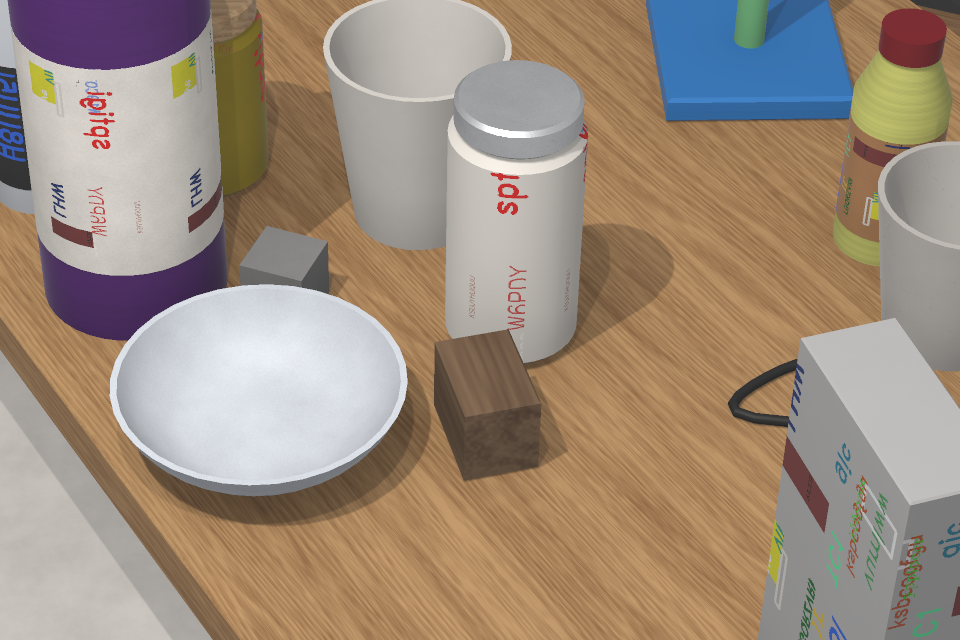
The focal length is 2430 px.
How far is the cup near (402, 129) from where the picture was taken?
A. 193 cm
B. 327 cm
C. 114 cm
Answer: C.
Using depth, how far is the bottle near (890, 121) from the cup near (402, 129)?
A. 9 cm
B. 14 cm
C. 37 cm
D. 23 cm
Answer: D.
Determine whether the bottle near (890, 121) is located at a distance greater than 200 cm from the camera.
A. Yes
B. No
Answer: B.
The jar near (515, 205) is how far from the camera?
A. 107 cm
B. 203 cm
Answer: A.
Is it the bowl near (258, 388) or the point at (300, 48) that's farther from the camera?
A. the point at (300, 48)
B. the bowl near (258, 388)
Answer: A.
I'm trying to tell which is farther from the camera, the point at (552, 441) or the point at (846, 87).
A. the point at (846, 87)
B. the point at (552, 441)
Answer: A.
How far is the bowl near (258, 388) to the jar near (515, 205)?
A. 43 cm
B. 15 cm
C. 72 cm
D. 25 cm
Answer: B.
